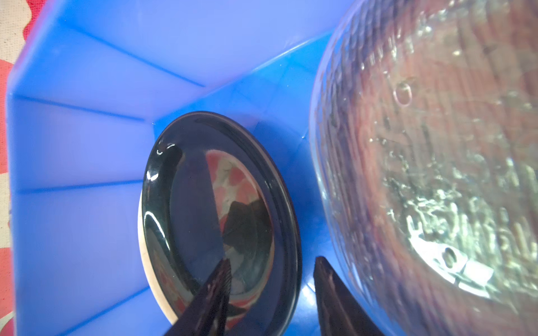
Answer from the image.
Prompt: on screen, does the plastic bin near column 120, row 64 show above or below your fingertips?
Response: above

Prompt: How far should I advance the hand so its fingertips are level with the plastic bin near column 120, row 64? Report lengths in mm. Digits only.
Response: 65

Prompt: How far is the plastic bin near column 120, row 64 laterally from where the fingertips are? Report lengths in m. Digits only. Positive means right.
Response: -0.090

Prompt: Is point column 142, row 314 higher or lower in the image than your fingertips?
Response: lower

